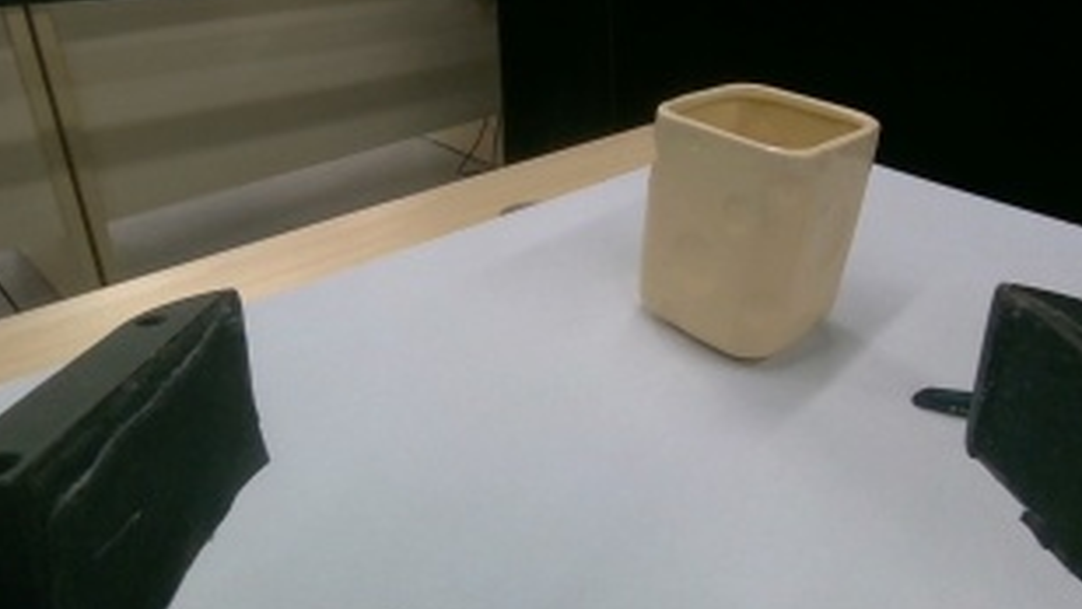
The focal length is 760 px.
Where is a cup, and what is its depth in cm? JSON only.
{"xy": [765, 152], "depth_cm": 30.8}
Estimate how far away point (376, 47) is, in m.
1.643
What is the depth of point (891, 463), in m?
0.305
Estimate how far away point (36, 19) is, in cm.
120.2
